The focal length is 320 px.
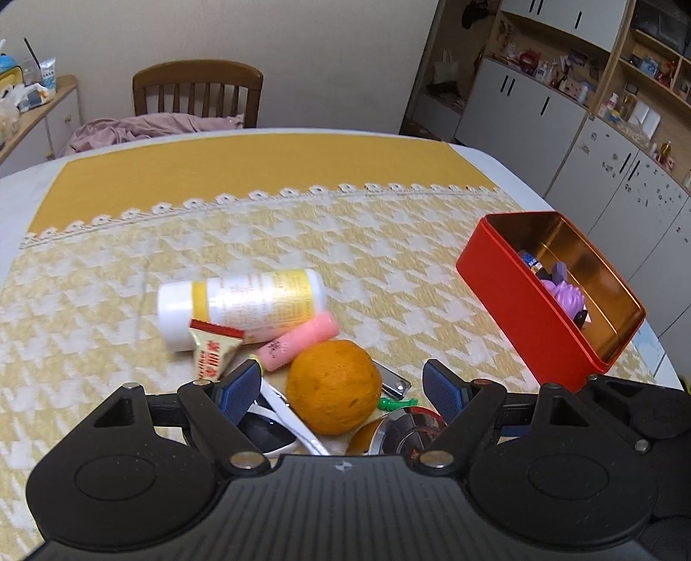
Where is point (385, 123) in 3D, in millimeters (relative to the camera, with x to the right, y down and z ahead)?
(183, -715, 1272)

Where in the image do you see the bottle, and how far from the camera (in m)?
[240,305], 0.187 m

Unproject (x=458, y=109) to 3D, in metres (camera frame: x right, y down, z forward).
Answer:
(1.000, -1.553, 2.377)

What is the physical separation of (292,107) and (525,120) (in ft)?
5.684

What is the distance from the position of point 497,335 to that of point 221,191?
0.319 m

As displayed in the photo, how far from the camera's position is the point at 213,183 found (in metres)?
0.336

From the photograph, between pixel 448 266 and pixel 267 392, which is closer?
pixel 267 392

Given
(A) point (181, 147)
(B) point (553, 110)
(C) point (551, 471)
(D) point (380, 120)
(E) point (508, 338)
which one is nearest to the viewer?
(C) point (551, 471)

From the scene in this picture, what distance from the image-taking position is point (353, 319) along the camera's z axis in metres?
0.251

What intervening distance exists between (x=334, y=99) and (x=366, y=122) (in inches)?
7.54

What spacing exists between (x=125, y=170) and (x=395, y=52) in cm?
115.5

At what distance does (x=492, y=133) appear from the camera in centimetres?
209.7

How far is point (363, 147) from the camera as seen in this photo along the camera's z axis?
18.64 inches

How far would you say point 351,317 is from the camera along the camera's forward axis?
0.252 meters

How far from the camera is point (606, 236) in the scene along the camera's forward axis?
58.25 inches

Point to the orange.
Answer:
[334, 387]

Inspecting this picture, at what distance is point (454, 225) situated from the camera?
377 mm

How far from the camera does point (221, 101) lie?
2.766ft

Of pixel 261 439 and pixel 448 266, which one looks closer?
pixel 261 439
